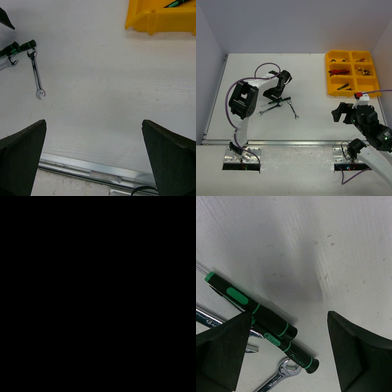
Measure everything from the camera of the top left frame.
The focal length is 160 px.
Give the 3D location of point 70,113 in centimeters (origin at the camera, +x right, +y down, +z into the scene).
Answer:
(-6.5, 3.6, 37.9)

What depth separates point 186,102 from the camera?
1.045ft

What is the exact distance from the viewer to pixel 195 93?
317mm

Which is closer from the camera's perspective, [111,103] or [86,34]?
[111,103]

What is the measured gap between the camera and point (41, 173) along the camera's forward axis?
1.204ft

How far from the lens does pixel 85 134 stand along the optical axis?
14.21 inches

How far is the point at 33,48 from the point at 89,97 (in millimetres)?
216

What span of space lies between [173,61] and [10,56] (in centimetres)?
42.8

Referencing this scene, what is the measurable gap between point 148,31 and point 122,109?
0.583 feet

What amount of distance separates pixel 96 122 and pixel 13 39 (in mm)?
351

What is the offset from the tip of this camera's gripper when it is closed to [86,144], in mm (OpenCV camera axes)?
(-21, 80, 208)

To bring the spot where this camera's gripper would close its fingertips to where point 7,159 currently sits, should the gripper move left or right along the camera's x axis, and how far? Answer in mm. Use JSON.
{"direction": "left", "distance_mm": 44}

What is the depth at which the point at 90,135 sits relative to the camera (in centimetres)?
35.8

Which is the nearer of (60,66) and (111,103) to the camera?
(111,103)

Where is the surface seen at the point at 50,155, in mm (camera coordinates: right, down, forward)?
(-112, 137, 375)

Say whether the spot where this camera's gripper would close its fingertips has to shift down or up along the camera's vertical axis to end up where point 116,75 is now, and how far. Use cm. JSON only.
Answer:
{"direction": "up", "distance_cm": 7.6}

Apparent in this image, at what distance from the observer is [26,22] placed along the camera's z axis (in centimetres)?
46.4

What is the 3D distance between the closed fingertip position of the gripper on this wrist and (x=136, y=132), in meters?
0.208

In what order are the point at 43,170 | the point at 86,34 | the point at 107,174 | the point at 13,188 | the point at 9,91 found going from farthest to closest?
the point at 9,91
the point at 86,34
the point at 43,170
the point at 107,174
the point at 13,188

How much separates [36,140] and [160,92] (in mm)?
279

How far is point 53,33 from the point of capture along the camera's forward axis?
431 millimetres

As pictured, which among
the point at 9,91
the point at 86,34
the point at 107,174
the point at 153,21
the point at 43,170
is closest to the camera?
the point at 153,21

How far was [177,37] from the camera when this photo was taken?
0.345m

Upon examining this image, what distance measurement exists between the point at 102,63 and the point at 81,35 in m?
0.098

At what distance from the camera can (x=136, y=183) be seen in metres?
0.318

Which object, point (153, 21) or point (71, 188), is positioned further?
point (71, 188)

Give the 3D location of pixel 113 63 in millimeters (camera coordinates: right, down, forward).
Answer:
(36, -79, 372)
